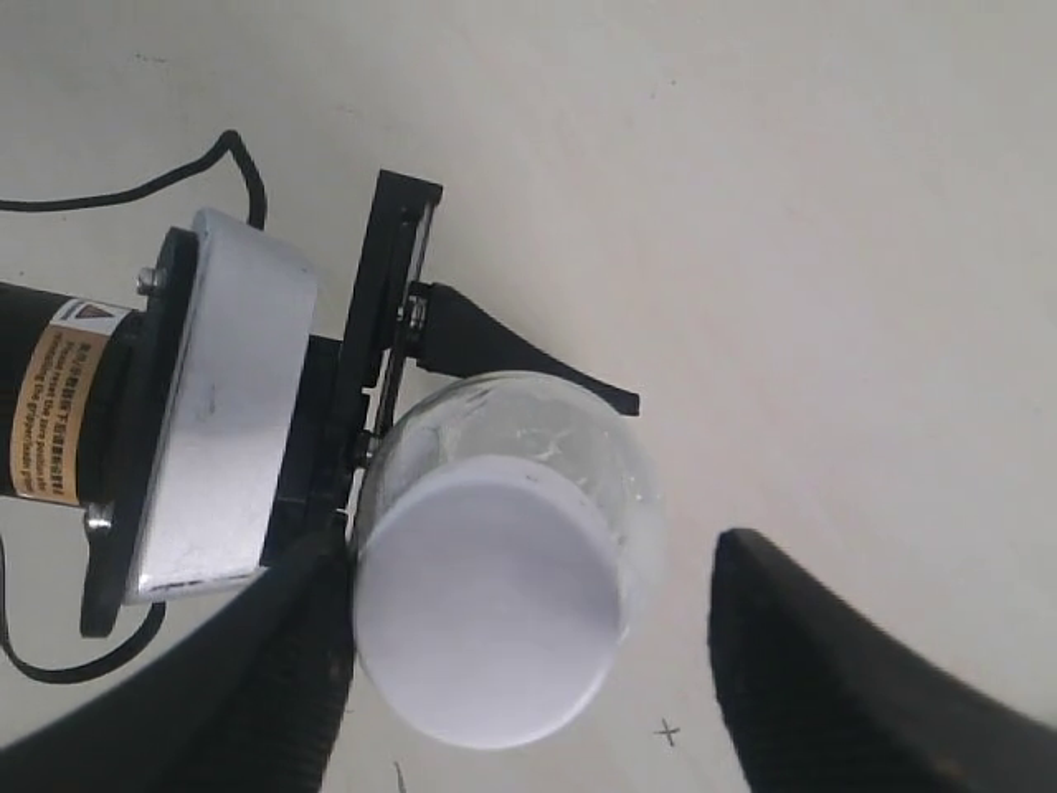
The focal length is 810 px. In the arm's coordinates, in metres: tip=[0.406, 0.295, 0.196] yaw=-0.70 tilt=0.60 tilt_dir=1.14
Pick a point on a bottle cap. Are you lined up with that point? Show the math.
Bottle cap: at (488, 603)
Where the gripper would land if it went straight down: (537, 592)
Error right in the image ≈ -0.006 m
Error up in the image ≈ -0.001 m
Image right, in the arm's axes = (cos(yaw), sin(yaw)) = (cos(-0.70), sin(-0.70)) = (0.765, -0.644)
Image up, in the arm's axes = (-sin(yaw), cos(yaw)) = (0.644, 0.765)
Move = error right · image right + error up · image up = -0.006 · (0.765, -0.644) + (-0.001) · (0.644, 0.765) = (-0.005, 0.003) m
Target = tip + move = (0.406, 0.295) + (-0.005, 0.003) = (0.401, 0.298) m
Length of the move = √((-0.005)² + 0.003²) = 0.006 m
Lined up (within 0.02 m)? 0.006 < 0.02, so yes
